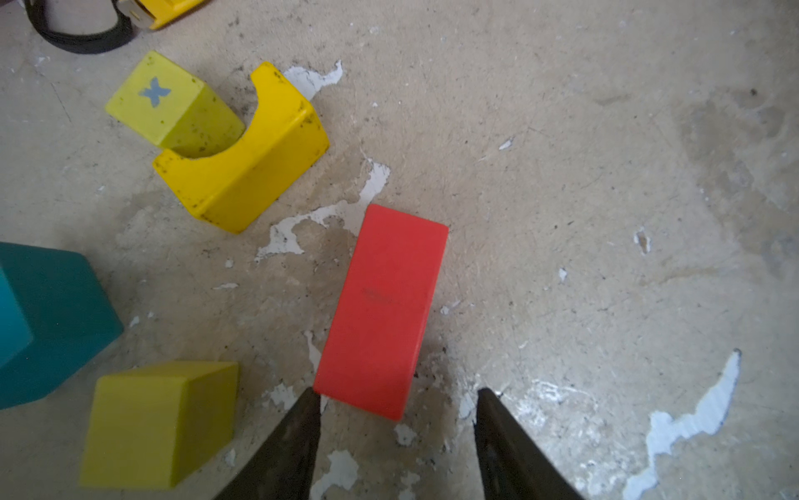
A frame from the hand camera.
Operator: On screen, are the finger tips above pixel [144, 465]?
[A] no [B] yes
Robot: B
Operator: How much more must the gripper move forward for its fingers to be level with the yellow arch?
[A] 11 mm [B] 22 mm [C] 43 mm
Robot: C
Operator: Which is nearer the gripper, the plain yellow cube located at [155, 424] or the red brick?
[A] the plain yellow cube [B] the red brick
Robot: B
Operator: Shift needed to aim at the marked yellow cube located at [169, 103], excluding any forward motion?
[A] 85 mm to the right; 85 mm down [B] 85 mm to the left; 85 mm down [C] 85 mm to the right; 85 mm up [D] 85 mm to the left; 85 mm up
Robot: D
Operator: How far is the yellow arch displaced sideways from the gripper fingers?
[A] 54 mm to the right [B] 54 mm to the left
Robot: B
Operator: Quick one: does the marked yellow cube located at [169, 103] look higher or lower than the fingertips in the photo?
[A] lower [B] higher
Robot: B
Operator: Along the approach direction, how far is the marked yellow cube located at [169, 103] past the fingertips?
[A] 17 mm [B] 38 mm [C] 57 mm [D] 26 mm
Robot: C
